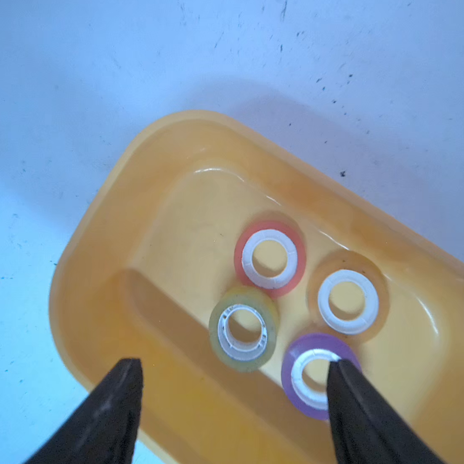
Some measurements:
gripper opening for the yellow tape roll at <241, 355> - 4.5 cm
